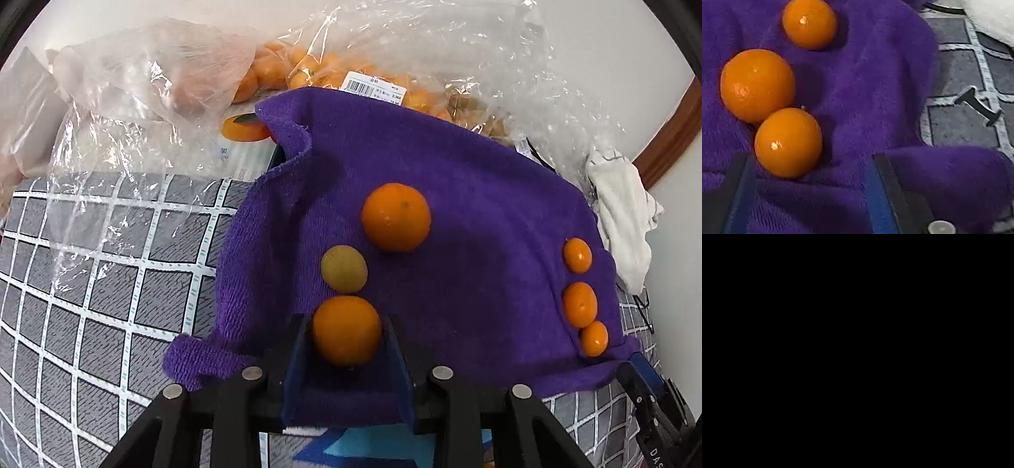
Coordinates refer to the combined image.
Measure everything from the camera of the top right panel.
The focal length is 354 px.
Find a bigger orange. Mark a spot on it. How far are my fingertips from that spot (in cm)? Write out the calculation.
Where the fingertips would meet: pixel (813, 170), depth ≈ 12.9 cm
Bigger orange: pixel (758, 84), depth ≈ 17.3 cm
Forward = object depth − fingertip depth = 17.3 − 12.9 = 4.4 cm
Right of the fingertips ≈ -2.7 cm
Down from the fingertips ≈ -3.1 cm
Distance = √(forward² + right² + down²) = √(4.4² + (-2.7)² + (-3.1)²) = 6.0 cm
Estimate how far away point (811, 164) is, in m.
0.156
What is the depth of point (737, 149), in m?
0.177
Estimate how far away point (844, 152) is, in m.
0.151
